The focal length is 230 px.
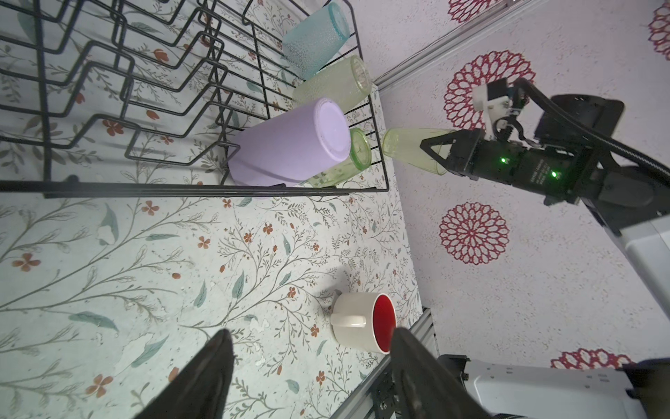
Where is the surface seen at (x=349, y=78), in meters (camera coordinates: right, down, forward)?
(0.050, -0.177, 0.343)

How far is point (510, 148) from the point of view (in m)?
0.35

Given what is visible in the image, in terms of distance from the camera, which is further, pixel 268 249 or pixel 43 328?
pixel 268 249

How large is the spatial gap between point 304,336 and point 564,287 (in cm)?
65.3

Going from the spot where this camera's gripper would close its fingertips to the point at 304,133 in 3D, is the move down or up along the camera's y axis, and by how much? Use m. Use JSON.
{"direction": "up", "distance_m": 0.116}

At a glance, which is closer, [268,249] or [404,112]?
[268,249]

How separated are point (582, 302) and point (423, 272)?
0.35m

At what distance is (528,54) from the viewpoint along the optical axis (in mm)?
591

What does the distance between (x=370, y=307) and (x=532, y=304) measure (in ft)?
1.79

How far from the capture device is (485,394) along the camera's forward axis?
0.39m

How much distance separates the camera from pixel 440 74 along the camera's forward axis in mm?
733

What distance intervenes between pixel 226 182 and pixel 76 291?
17.0cm

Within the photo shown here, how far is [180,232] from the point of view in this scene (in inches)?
9.98

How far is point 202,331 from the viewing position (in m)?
0.25

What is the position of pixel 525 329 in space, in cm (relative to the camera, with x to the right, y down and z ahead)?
(55.1, 29.8, 61.2)

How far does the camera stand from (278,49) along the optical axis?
44.2 centimetres

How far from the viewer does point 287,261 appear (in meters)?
0.35

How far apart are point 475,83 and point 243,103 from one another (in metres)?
0.68

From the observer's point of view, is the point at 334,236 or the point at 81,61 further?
the point at 334,236

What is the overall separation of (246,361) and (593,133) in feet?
1.62

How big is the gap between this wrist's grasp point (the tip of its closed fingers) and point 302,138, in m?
0.17

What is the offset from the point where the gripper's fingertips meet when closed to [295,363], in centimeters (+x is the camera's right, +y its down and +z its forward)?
(-2.7, 15.3, 23.3)

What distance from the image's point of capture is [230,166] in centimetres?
28.0

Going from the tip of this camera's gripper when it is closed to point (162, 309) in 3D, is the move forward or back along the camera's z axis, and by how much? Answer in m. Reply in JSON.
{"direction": "forward", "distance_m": 0.133}

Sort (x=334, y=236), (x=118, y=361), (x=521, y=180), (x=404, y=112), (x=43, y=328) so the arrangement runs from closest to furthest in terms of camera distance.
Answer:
1. (x=43, y=328)
2. (x=118, y=361)
3. (x=521, y=180)
4. (x=334, y=236)
5. (x=404, y=112)

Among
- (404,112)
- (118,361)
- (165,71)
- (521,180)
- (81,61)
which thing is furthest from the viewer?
(404,112)

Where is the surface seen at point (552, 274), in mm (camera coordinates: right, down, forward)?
(586, 155, 577)
